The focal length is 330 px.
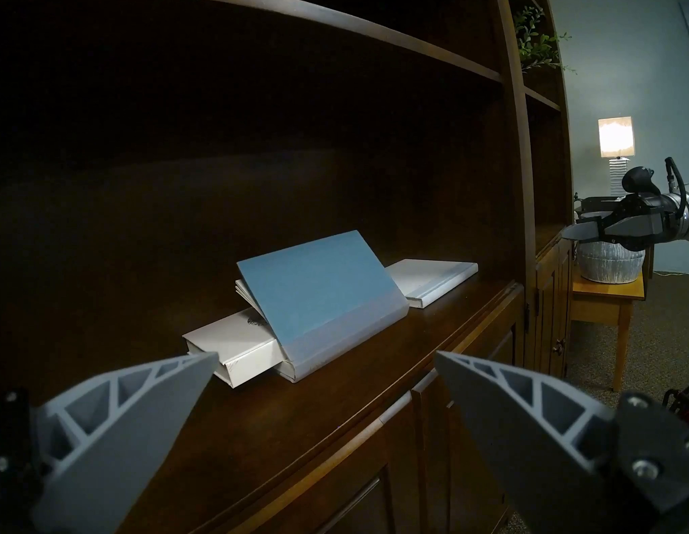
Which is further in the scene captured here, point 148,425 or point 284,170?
point 284,170

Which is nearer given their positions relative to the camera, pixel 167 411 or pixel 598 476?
pixel 598 476

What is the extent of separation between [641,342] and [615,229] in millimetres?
1705

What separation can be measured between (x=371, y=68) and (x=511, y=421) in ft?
1.53

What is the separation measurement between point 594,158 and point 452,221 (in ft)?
7.68

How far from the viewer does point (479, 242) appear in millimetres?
717

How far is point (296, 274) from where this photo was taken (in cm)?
47.2

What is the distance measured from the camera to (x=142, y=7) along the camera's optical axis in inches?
7.57

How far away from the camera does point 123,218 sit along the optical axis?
40.5cm

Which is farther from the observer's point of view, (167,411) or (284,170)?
(284,170)

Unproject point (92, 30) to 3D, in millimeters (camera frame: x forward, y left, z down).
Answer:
(196, 190, -182)

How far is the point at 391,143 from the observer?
78.7 cm

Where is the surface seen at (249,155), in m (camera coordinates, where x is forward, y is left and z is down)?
(0.533, 0.157, -0.187)

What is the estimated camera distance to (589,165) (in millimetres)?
2305

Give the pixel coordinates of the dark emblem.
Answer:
(254, 322)

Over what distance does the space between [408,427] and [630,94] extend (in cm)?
290.8

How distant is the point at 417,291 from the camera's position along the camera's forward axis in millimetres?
614

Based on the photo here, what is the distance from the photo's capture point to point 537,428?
0.07 meters
